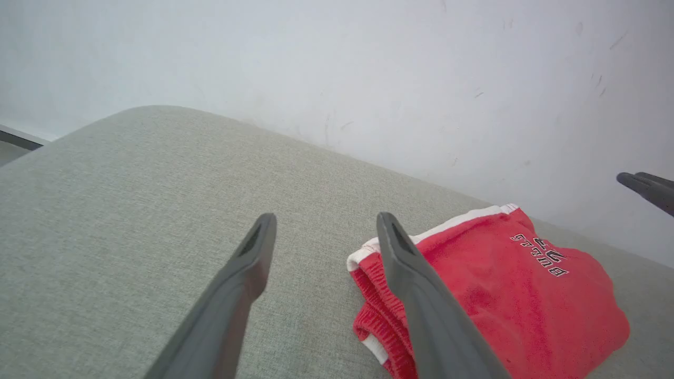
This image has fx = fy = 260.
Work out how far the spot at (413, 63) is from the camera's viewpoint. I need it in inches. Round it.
Roughly 17 inches.
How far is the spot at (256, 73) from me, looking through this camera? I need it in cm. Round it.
I'd estimate 50 centimeters.
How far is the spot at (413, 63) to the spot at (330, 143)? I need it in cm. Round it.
Approximately 22 centimeters.
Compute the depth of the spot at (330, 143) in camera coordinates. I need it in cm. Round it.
Looks like 55 centimeters.
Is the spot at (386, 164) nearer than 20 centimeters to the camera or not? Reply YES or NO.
NO
